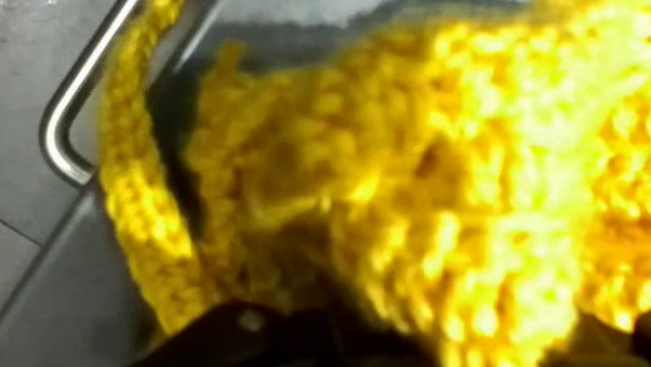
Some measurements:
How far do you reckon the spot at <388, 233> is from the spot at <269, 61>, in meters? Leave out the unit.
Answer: 0.070
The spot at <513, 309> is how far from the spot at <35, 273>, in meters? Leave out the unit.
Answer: 0.107
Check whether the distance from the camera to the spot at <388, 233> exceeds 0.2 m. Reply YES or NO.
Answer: NO
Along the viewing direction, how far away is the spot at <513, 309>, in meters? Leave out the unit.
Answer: 0.111
